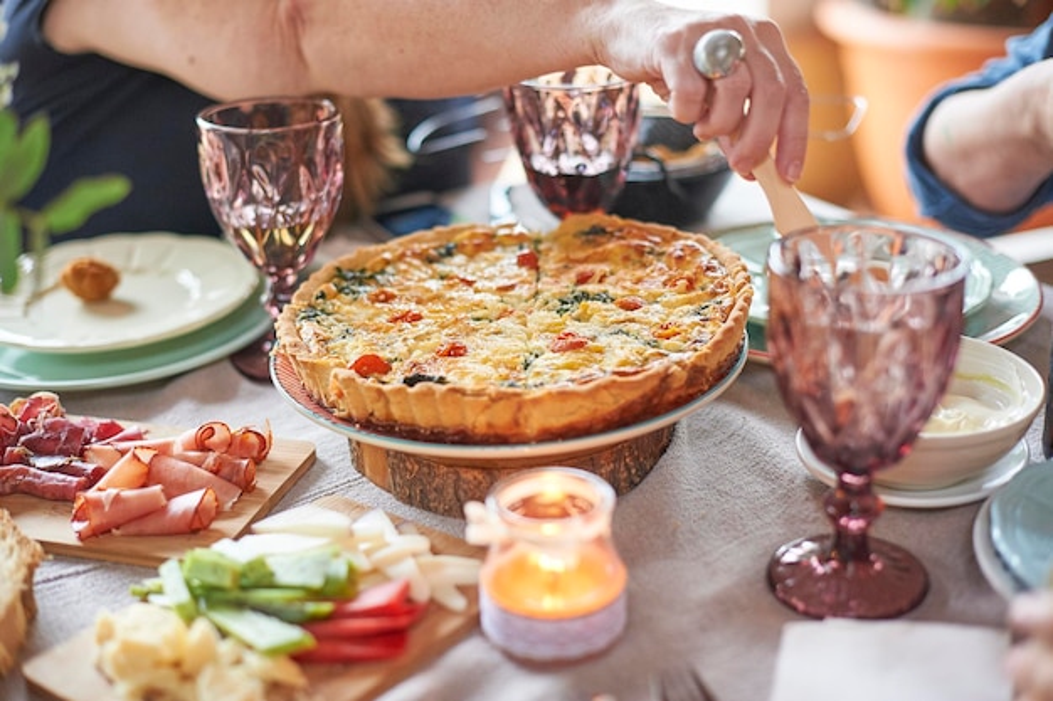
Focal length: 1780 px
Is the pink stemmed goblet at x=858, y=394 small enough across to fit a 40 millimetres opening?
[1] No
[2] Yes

1

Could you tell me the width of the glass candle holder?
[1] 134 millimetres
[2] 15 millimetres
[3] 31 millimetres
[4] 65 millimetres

4

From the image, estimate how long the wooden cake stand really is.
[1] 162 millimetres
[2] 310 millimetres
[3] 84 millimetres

1

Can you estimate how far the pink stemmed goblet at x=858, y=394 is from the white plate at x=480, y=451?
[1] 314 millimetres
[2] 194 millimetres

2

